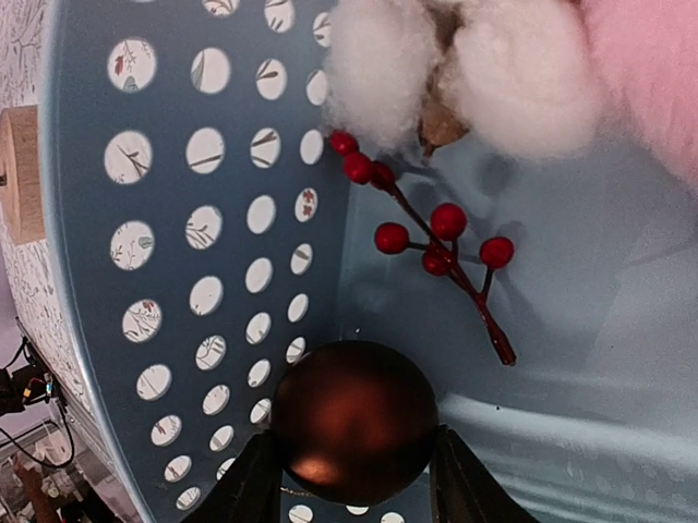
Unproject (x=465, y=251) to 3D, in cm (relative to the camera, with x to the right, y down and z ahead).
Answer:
(3.1, -0.2, 9.6)

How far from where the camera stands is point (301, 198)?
9.0 centimetres

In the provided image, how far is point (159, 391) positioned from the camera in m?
0.067

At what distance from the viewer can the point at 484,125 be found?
0.066m

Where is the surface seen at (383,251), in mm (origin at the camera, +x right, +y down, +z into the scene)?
(8, -2, 93)

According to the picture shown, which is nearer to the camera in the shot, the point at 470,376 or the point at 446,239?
the point at 446,239

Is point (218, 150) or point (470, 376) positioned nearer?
point (218, 150)

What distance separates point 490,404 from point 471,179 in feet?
0.224

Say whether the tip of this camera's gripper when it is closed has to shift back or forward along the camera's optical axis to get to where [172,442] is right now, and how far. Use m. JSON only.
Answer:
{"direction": "back", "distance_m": 0.020}

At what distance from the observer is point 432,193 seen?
0.097 metres

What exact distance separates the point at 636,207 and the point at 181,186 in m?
0.100

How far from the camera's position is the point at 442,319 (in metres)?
0.105

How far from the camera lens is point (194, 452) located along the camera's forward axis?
8.0 cm

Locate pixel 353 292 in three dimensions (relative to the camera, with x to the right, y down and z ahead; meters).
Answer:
(0.001, 0.011, 0.119)

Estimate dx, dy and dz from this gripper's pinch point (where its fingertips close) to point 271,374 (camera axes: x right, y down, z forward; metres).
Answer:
(-0.024, -0.020, 0.008)

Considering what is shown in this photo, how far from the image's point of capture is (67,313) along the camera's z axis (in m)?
0.048

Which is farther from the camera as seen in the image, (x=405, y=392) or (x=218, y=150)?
(x=405, y=392)

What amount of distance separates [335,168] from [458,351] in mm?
64

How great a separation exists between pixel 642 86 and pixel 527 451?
10.9cm

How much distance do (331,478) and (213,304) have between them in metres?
0.052

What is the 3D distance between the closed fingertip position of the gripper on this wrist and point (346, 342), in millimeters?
30

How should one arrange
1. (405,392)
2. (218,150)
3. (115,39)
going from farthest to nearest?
(405,392) > (218,150) > (115,39)

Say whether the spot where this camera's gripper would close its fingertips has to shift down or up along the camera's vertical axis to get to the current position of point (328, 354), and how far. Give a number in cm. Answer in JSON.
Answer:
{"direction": "up", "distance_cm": 2.8}

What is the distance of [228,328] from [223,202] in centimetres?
2.9

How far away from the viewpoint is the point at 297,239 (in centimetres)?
9.3

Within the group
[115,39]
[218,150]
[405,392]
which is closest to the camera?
[115,39]

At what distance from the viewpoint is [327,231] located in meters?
0.105
